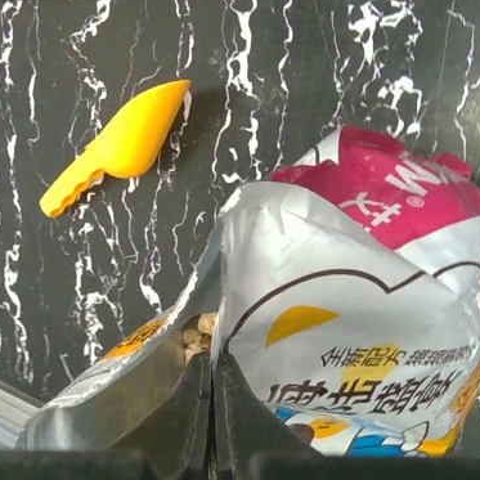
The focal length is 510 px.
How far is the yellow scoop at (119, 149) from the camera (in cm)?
42.4
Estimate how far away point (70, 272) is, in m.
0.57
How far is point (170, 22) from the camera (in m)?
0.43
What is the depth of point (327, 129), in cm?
38.7
